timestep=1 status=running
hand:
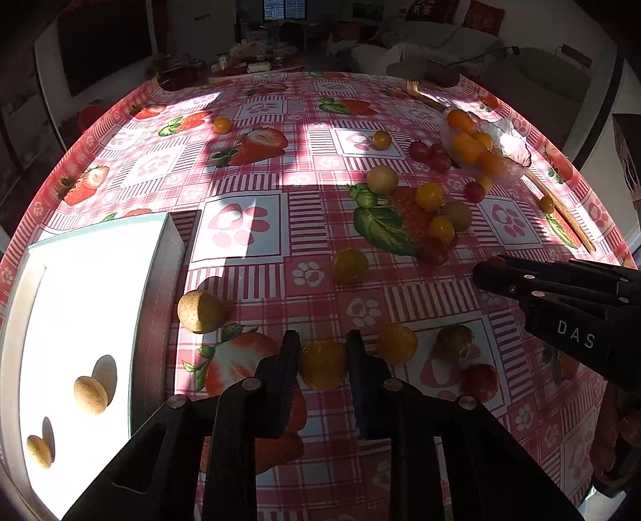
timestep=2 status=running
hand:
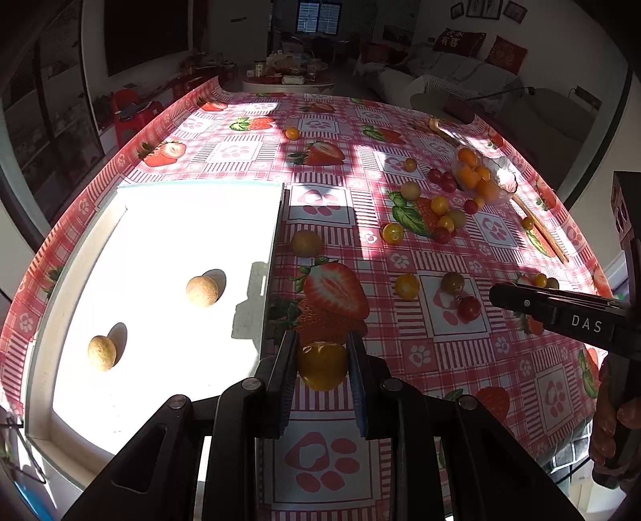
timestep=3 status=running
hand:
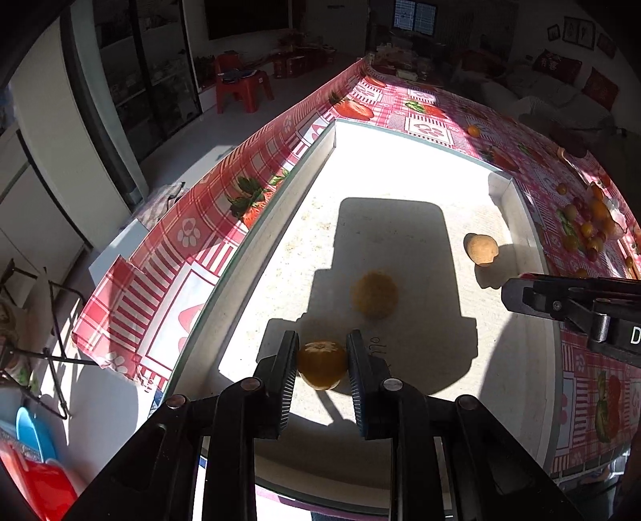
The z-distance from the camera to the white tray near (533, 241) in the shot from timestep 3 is 15.2 cm.
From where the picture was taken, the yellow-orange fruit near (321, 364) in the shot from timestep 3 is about 10.5 cm away.
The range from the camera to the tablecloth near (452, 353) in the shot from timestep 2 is 17.8 cm.
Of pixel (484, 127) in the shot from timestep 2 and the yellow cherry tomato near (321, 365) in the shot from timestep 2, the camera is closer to the yellow cherry tomato near (321, 365) in the shot from timestep 2.
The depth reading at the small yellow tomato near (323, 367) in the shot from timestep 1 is 10.4 cm.
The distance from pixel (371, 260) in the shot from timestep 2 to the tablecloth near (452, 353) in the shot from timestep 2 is 11.1 cm.
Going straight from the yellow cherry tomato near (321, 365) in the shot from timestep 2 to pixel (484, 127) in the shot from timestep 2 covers 78.2 cm.
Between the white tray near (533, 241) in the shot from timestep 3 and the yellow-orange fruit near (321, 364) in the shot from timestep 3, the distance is 19.7 cm.
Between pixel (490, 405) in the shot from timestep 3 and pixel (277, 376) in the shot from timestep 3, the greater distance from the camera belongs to pixel (490, 405) in the shot from timestep 3.
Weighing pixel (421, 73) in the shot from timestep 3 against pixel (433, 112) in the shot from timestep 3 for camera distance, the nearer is pixel (433, 112) in the shot from timestep 3.
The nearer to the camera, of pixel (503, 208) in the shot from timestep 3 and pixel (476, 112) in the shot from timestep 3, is pixel (503, 208) in the shot from timestep 3.
